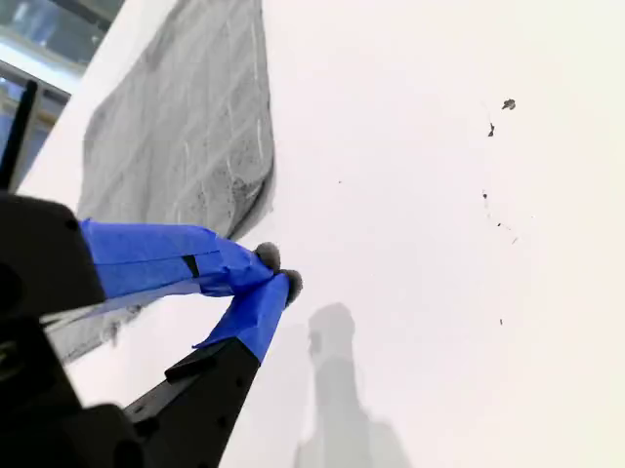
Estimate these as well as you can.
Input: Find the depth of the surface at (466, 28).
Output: Around 15.0 cm
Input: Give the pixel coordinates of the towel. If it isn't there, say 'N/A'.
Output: (177, 136)
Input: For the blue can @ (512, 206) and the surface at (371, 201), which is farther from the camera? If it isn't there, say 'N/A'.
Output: N/A
